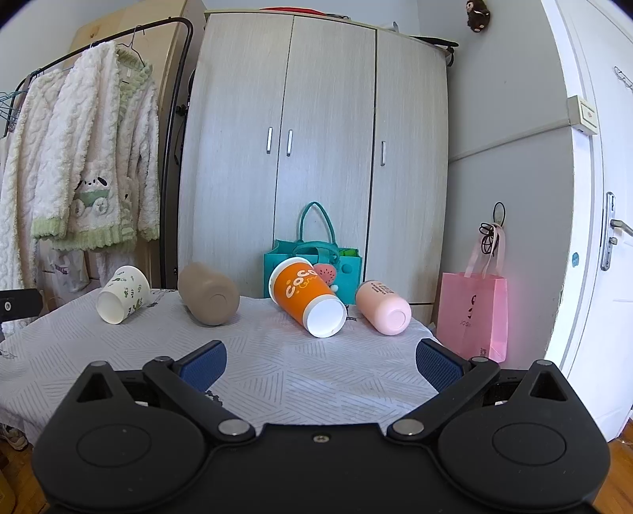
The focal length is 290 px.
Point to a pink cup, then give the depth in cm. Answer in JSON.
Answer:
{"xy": [383, 307], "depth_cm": 40.9}

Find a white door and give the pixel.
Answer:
[603,316]

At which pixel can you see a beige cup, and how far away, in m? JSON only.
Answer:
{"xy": [208, 293], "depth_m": 0.374}

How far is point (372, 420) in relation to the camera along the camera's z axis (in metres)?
0.23

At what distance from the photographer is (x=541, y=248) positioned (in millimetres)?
642

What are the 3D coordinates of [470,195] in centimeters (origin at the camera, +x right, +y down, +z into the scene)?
(59.4, -31.9, 101.7)

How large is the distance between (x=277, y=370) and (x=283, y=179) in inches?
33.38

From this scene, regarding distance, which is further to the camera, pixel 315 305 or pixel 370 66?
pixel 370 66

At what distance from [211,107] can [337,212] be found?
626 millimetres

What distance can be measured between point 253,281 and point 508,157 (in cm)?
100.5

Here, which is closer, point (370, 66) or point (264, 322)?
point (264, 322)

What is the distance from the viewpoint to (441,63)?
1.01m

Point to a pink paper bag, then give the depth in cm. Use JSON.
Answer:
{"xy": [473, 316], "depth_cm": 84.5}

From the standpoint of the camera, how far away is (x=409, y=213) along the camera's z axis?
113.4 centimetres

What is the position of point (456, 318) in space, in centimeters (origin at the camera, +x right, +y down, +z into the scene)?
(47.7, 14.8, 94.0)

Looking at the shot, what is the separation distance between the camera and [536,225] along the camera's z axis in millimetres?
660

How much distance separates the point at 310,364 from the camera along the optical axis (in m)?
0.32

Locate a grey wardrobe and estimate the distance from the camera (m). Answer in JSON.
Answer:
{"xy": [317, 138], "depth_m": 1.005}

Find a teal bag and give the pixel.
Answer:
[313, 261]

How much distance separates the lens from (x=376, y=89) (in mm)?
998

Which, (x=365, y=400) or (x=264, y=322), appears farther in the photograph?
(x=264, y=322)

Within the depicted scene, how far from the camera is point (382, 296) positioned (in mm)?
425

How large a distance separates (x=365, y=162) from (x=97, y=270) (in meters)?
1.28
